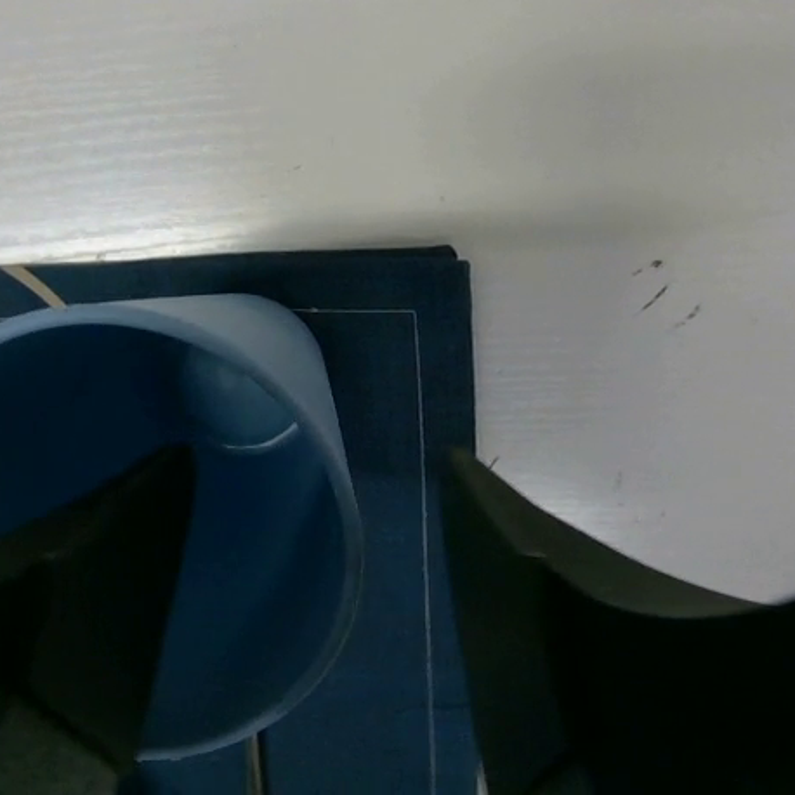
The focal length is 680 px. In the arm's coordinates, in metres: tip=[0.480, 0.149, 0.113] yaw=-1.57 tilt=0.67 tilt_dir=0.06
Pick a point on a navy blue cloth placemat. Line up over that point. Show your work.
Navy blue cloth placemat: pixel (384, 726)
Where the gripper would land: (338, 376)
Offset right in the image ≈ 0.019 m
Offset up in the image ≈ -0.145 m
Image right, in the arm's axes = (cos(yaw), sin(yaw)) = (cos(-1.57), sin(-1.57)) = (0.001, -1.000)
Image up, in the arm's axes = (-sin(yaw), cos(yaw)) = (1.000, 0.001)
Move = offset right · image right + offset up · image up = 0.019 · (0.001, -1.000) + (-0.145) · (1.000, 0.001) = (-0.145, -0.019) m
Goal = tip + move = (0.480, 0.149) + (-0.145, -0.019) = (0.335, 0.130) m
Distance to move = √((-0.145)² + (-0.019)²) = 0.146 m
Lined up to begin with (within 0.02 m)? 0.146 ≥ 0.02, so no
